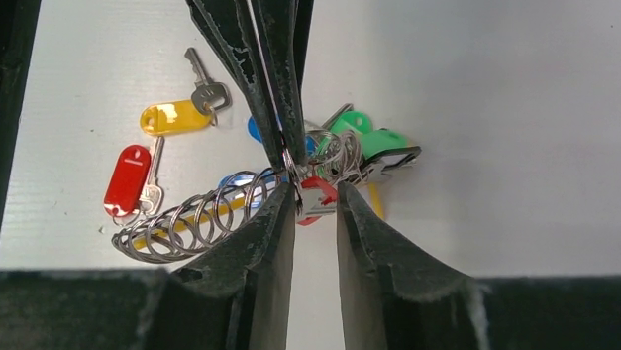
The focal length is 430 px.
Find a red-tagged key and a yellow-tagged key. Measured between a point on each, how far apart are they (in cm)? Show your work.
Red-tagged key: pixel (128, 181), depth ~ 27.8 cm
Yellow-tagged key: pixel (168, 118), depth ~ 28.7 cm
Gap in the image plane ~ 4.8 cm
Depth gap = 28.7 - 27.8 = 0.9 cm
Straight-line distance = sqrt(gap in the image plane**2 + depth gap**2) = sqrt(4.8**2 + 0.9**2) = 4.9 cm
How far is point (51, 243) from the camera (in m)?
0.28
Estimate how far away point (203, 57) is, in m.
0.30
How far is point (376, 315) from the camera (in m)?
0.06
